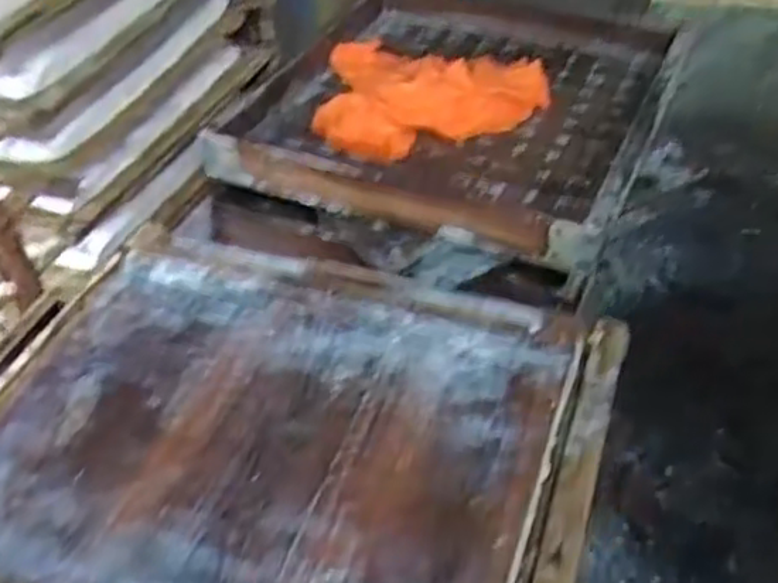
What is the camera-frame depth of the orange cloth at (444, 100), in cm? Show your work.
Edges: (328, 63), (550, 91)
Actual size parallel to the image plane: about 33.1 cm
Apparent size = sqrt((550 - 328)^2 + (91 - 63)^2) = 224 px
Focal length: about 830 px
Depth = focal length * actual size / apparent size = 830 * 33.1 / 224 = 122.6 cm
